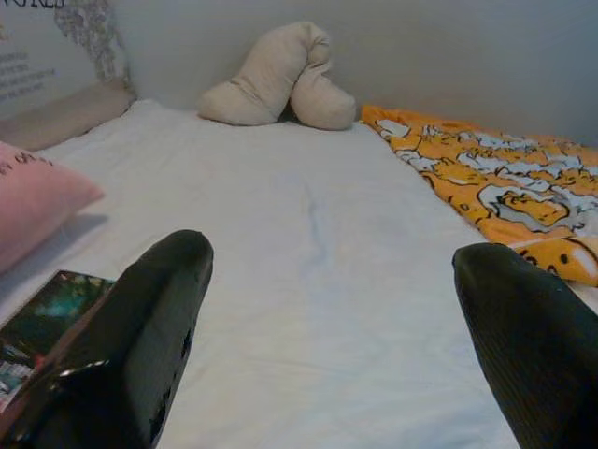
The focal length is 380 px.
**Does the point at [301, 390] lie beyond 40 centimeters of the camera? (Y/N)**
N

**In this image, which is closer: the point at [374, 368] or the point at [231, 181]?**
the point at [374, 368]

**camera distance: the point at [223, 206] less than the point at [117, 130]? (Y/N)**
Y

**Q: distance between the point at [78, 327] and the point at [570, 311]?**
8.2 centimeters

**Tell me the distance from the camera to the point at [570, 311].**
6.6 centimeters

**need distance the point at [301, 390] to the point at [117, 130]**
83.4 centimeters

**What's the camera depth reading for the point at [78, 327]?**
6.1 centimeters

